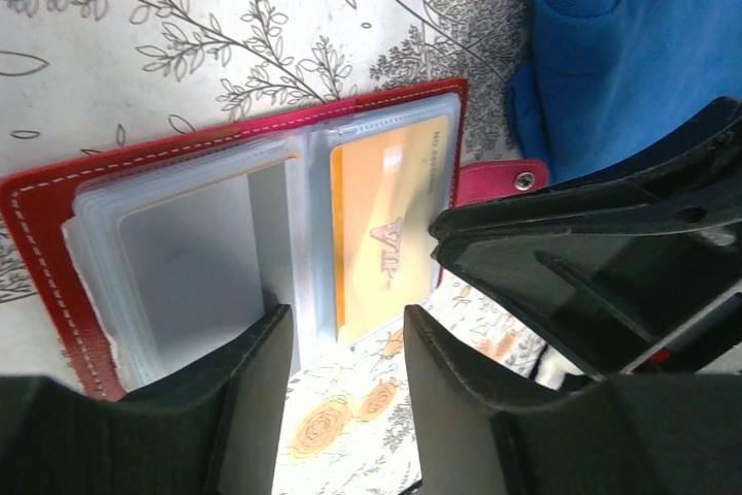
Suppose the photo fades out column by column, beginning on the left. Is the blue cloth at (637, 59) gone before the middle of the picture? No.
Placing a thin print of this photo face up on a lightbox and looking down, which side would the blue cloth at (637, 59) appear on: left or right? Right.
